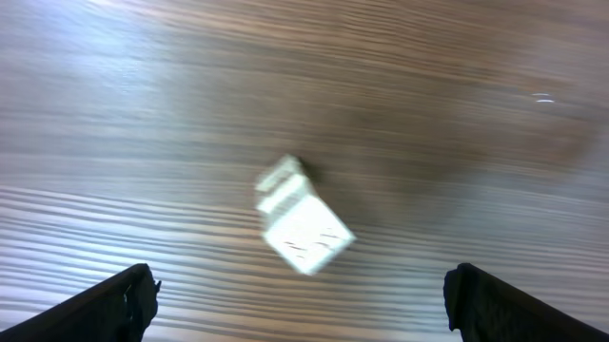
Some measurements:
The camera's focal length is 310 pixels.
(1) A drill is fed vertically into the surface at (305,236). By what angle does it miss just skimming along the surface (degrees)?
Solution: 88
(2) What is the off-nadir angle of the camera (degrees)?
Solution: 14
